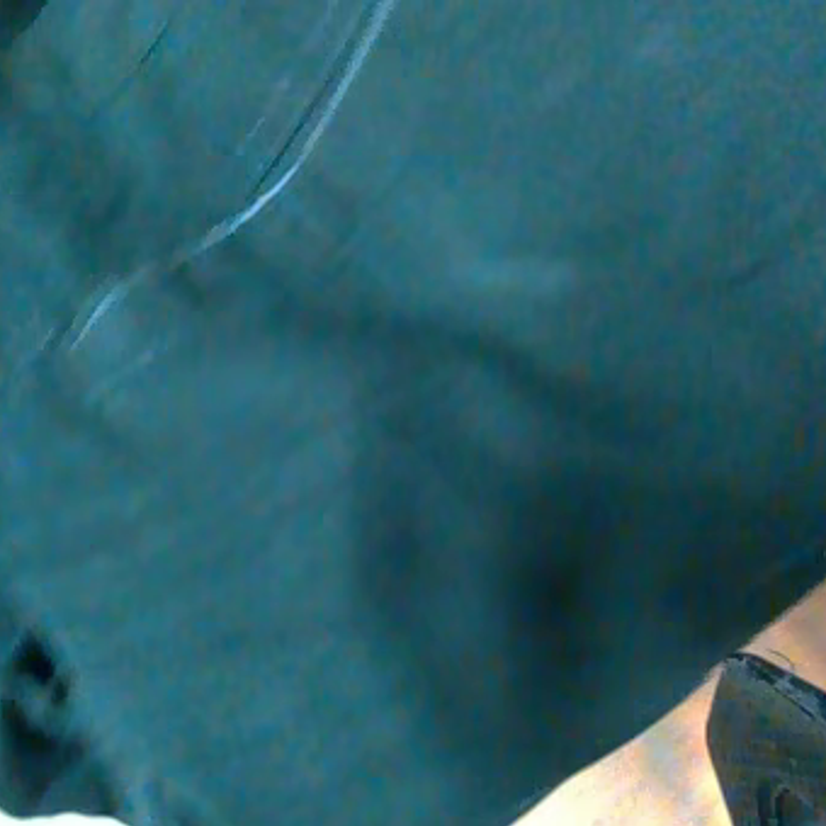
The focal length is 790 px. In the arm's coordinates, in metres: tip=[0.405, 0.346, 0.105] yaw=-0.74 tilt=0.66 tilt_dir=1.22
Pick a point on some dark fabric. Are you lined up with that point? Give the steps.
Dark fabric: pixel (336, 489)
Going straight down, the gripper lands at: (412, 664)
Gap right in the image ≈ -0.015 m
Gap up in the image ≈ 0.035 m
Image right, in the arm's axes = (cos(yaw), sin(yaw)) = (cos(-0.74), sin(-0.74)) = (0.738, -0.674)
Image up, in the arm's axes = (-sin(yaw), cos(yaw)) = (0.674, 0.738)
Move = gap right × image right + gap up × image up = -0.015 × (0.738, -0.674) + 0.035 × (0.674, 0.738) = (0.013, 0.036) m
New position = tip + move = (0.405, 0.346) + (0.013, 0.036) = (0.418, 0.382) m
Distance to move = √(0.013² + 0.036²) = 0.038 m
Lined up (within 0.02 m)? 0.038 ≥ 0.02, so no
